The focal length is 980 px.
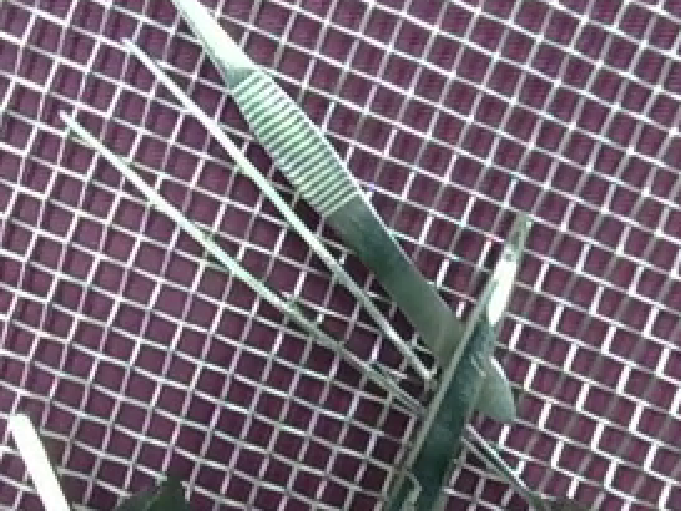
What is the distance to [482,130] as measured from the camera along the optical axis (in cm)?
15.4

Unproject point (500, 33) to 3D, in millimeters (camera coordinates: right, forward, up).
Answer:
(24, 153, 33)

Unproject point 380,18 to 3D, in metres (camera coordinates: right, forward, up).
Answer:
(0.006, 0.153, 0.035)

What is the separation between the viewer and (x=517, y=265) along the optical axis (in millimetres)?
153

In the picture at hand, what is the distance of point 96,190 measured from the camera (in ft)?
0.51

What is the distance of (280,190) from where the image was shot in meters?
0.15

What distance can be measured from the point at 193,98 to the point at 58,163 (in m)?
0.02

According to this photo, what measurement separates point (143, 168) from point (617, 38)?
0.07 m

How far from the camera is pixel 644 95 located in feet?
0.50

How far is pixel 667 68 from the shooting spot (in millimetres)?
152

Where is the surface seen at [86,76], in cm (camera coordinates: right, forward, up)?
(-3.8, 15.3, 2.6)

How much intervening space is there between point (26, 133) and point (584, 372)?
0.10 m

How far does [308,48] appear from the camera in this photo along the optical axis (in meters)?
0.15

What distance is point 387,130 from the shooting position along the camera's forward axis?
0.506 feet

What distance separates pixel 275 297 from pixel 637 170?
6.0cm

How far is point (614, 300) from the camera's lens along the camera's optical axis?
156 millimetres

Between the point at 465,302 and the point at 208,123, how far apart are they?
4.8 cm
